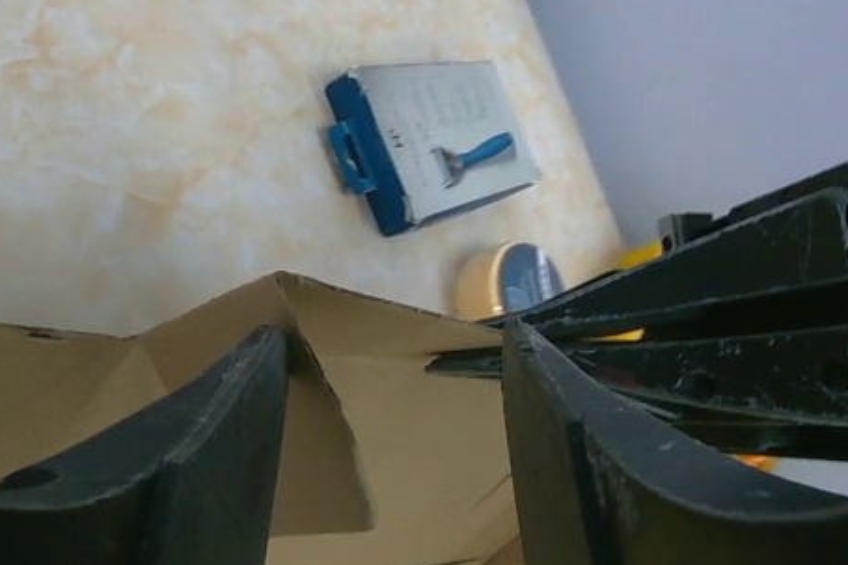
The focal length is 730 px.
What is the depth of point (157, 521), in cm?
6.9
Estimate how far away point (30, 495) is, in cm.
6.4
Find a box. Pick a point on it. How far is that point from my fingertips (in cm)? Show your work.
Where the fingertips would meet: pixel (392, 341), depth: about 14.9 cm
Box: pixel (425, 138), depth: about 53.0 cm
Ahead = object depth - fingertip depth = 53.0 - 14.9 = 38.1 cm
Right of the fingertips: about 2.7 cm
Down from the fingertips: about -9.8 cm
Total distance = sqrt(ahead^2 + right^2 + down^2) = sqrt(38.1^2 + 2.7^2 + (-9.8)^2) = 39.4 cm
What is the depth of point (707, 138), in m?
0.784
